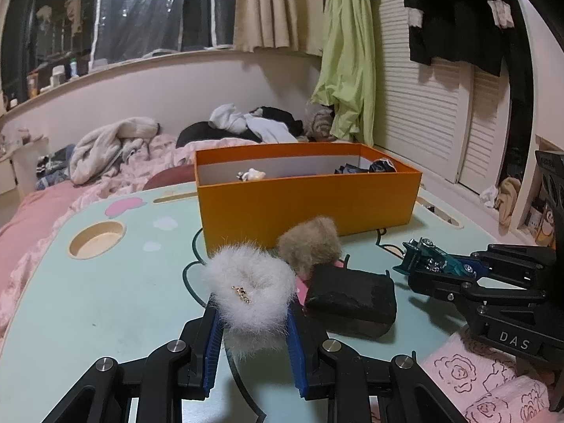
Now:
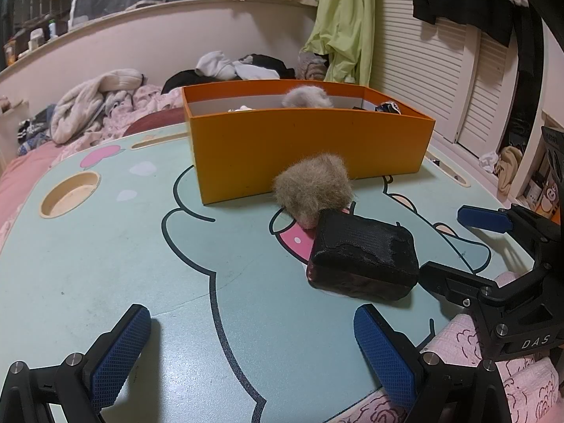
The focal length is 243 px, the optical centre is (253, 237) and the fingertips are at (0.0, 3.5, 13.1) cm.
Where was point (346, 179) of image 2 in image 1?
[336, 238]
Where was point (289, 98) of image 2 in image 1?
[291, 161]
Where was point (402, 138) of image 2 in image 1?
[393, 194]
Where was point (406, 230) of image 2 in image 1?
[388, 278]
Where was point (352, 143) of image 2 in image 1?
[346, 205]
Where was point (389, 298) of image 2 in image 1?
[372, 334]
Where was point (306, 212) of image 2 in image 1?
[303, 266]
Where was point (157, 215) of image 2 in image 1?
[179, 267]
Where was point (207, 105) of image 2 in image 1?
[218, 168]
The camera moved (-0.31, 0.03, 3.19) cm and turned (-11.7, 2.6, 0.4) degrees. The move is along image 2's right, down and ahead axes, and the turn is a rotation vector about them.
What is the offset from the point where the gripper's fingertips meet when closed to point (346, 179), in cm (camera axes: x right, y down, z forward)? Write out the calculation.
In image 1: (336, 238)
Lens distortion: too large to triangulate
Estimated depth ~ 12.9 cm
Right of the camera ~ 5.3 cm
Down from the camera ~ -3.3 cm
From the fingertips = (right, down, depth) - fingertips = (5.3, -3.3, 12.9) - (0.0, 3.5, 13.1) = (5.3, -6.8, -0.2) cm
Between the fingers? no
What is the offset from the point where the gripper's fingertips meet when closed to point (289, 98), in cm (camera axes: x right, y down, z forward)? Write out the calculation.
In image 1: (291, 161)
Lens distortion: too large to triangulate
Estimated depth ~ 23.2 cm
Right of the camera ~ 3.9 cm
Down from the camera ~ -15.0 cm
From the fingertips = (right, down, depth) - fingertips = (3.9, -15.0, 23.2) - (0.0, 3.5, 13.1) = (3.9, -18.5, 10.1) cm
Between the fingers? no
